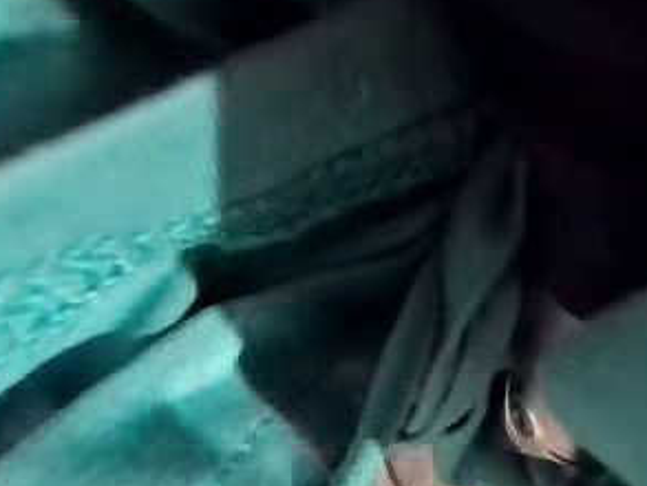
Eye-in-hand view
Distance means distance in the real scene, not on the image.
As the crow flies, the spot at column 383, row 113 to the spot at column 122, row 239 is 0.03 m.
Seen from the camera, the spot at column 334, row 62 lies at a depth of 0.07 m.
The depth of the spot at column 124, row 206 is 0.07 m.
